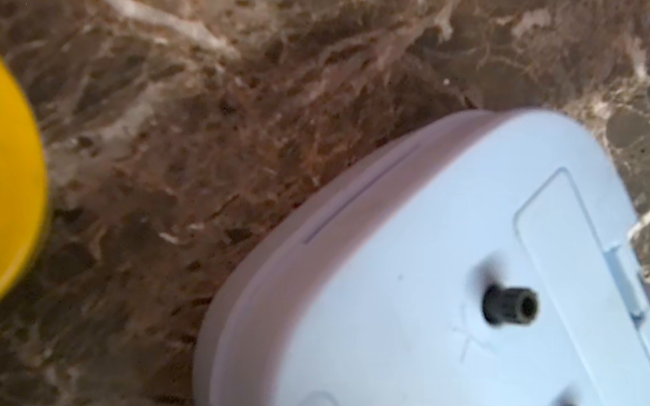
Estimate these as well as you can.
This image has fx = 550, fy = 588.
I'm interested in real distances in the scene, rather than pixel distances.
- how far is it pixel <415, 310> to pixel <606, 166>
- 0.053 m
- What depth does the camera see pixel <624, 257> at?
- Estimated at 0.106 m.
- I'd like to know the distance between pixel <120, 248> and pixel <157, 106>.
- Roughly 0.026 m in a straight line.
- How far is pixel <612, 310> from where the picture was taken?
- I'd say 0.104 m.
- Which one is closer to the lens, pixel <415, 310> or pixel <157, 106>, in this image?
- Pretty sure it's pixel <415, 310>.
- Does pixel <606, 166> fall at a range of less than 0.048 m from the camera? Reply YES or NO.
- NO
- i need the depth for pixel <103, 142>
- Roughly 0.105 m.
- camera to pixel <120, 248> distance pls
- The camera is 0.104 m from pixel <120, 248>.
